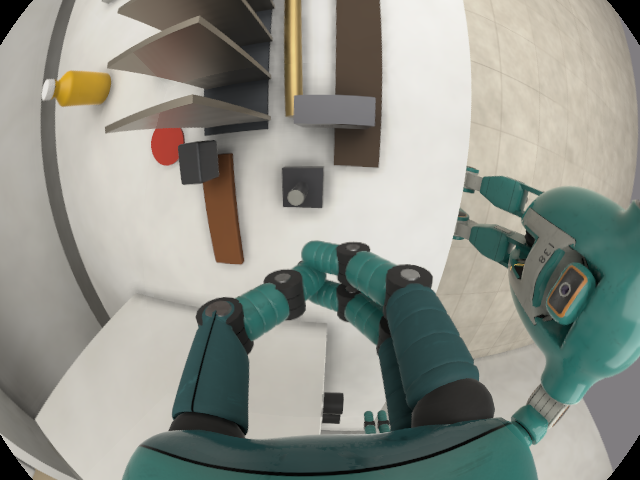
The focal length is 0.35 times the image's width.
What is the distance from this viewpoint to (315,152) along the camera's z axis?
28.8 cm

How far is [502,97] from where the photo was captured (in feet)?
2.84

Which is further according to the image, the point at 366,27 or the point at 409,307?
the point at 366,27

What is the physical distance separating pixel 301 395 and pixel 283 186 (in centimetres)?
29.9

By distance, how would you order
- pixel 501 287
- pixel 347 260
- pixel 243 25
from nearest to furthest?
pixel 347 260 < pixel 243 25 < pixel 501 287

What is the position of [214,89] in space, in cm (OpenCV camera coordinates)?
(-15.1, -21.6, 24.8)

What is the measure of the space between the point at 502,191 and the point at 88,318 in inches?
63.23

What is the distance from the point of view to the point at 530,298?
317 millimetres

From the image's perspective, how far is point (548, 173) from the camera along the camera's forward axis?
1.00m

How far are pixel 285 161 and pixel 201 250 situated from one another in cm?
22.1

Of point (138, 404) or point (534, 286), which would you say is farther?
point (534, 286)

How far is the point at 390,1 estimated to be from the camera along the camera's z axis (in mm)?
178

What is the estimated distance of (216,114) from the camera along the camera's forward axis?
166 millimetres

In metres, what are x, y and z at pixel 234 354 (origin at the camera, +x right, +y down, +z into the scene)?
(-0.027, 0.036, 0.062)

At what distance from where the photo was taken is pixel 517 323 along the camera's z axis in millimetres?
1612

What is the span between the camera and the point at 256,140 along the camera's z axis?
0.28m

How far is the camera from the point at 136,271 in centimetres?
41.2

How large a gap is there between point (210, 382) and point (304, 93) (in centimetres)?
31.1

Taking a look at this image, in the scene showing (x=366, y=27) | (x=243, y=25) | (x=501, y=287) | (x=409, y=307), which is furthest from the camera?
(x=501, y=287)

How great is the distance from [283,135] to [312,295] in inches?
9.41

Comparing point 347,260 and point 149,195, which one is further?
point 149,195

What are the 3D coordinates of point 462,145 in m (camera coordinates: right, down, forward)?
(0.207, -0.137, 0.263)

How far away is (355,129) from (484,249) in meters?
0.69
